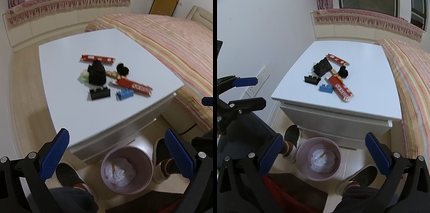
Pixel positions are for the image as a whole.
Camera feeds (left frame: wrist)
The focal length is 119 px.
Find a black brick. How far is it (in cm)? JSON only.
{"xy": [100, 93], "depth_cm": 23.5}
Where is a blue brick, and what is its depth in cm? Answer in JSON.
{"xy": [125, 94], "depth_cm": 24.3}
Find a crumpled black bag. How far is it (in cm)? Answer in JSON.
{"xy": [97, 73], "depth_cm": 24.4}
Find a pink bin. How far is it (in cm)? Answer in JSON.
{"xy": [127, 169], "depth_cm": 54.7}
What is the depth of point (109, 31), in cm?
45.0
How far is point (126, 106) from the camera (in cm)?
24.0
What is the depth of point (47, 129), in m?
0.64
